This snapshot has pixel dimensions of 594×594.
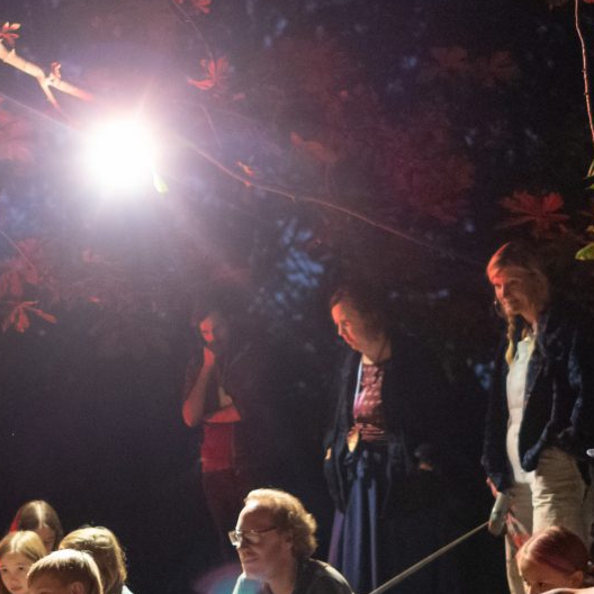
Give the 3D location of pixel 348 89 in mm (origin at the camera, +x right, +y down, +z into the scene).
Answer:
(329, -1364, 7730)

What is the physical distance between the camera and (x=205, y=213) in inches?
347

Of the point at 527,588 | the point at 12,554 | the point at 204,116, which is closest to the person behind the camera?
the point at 527,588

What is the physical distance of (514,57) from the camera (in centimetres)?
806

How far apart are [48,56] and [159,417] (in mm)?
3102

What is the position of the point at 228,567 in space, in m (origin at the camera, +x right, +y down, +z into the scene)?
(-0.49, 1.96, 8.15)

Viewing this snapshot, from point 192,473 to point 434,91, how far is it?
3.58 m

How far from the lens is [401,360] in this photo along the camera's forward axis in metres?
6.34

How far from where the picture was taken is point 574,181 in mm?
7301

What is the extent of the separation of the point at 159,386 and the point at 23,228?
1755mm

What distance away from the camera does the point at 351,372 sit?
6499 millimetres

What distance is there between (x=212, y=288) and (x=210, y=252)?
27 centimetres

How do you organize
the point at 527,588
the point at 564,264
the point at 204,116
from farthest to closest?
1. the point at 204,116
2. the point at 564,264
3. the point at 527,588

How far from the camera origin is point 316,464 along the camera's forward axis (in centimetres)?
855

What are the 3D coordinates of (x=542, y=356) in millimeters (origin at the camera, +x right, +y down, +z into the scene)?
(1146, 282, 5478)

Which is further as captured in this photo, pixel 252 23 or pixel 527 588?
pixel 252 23

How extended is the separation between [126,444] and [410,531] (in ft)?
13.0

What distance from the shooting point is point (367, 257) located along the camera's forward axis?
7.39 metres

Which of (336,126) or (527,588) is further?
(336,126)

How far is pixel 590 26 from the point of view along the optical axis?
313 inches

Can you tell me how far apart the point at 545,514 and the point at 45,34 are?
19.1 ft

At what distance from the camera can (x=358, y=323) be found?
6251 mm

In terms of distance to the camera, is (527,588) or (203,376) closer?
(527,588)
